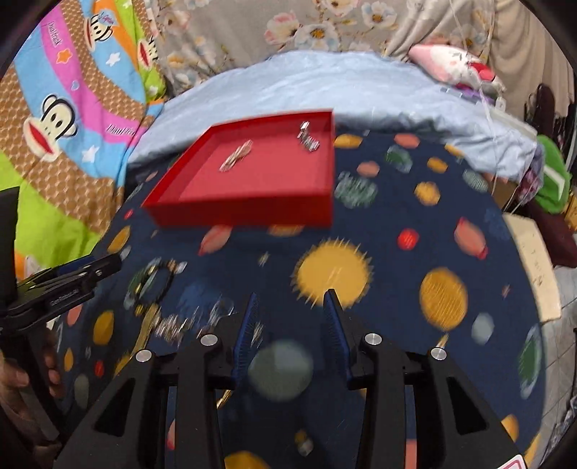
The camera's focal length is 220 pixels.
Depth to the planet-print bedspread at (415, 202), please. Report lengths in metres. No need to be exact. I'd say 0.24 metres.
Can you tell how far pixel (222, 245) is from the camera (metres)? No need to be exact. About 0.24 metres.
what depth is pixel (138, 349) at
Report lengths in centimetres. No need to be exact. It's 18 centimetres away.
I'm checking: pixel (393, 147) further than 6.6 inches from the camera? yes
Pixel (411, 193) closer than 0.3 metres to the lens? yes
